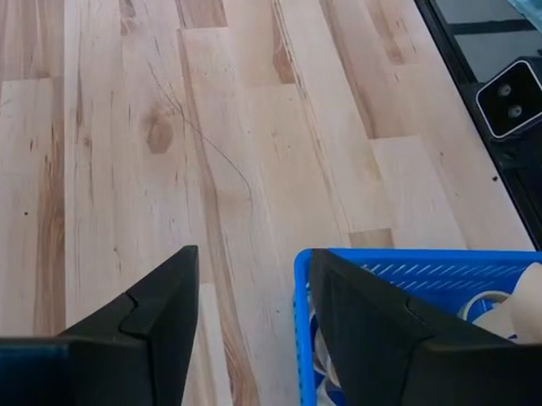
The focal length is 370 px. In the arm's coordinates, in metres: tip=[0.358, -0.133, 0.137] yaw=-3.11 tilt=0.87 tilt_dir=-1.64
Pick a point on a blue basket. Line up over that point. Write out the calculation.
Blue basket: pixel (443, 276)
Going straight down, the gripper lands at: (215, 339)
Error right in the picture ~ 0.121 m
Error up in the picture ~ 0.027 m
Picture right, in the arm's axes = (cos(yaw), sin(yaw)) = (cos(-3.11), sin(-3.11)) = (-1.000, -0.032)
Picture up, in the arm's axes = (-sin(yaw), cos(yaw)) = (0.032, -1.000)
Move = error right * picture right + error up * picture up = 0.121 * (-1.000, -0.032) + 0.027 * (0.032, -1.000) = (-0.120, -0.031) m
New position = tip + move = (0.358, -0.133) + (-0.120, -0.031) = (0.238, -0.164) m
Length of the move = sqrt((-0.120)**2 + (-0.031)**2) = 0.124 m
Already lined up (within 0.02 m)? 0.124 >= 0.02, so no
